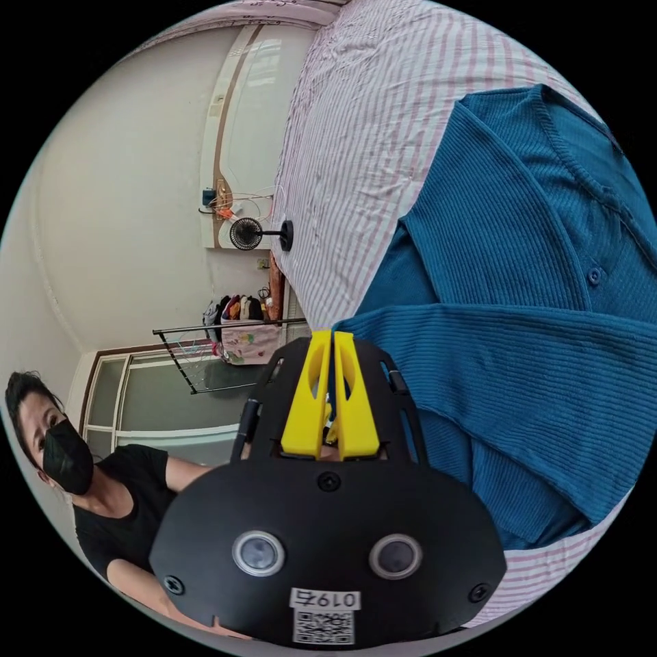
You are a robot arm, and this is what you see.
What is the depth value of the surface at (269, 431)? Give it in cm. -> The estimated depth of the surface at (269, 431) from the camera is 6.2 centimeters.
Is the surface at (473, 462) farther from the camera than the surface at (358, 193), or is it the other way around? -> Of the surface at (473, 462) and the surface at (358, 193), the one sitting further away is the surface at (358, 193).
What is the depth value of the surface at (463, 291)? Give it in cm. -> As far as I can tell, the surface at (463, 291) is 18.7 centimeters from the camera.
